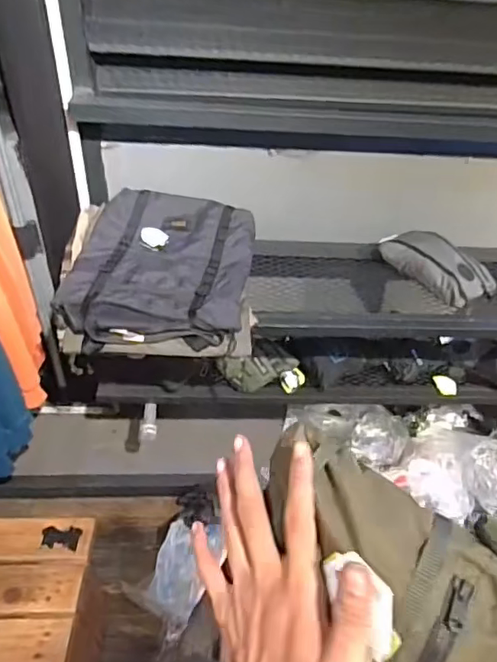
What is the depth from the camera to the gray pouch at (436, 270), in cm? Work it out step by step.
Edge pixels: (394, 235), (488, 297)
Real span across the line of sight ~ 26.1 cm
Span in pixels = sqrt((488 - 394)**2 + (297 - 235)**2) = 113 px
Focal length ~ 550 px
Distance from the camera = focal length * real span / span in pixels = 550 * 26.1 / 113 = 127.0 cm
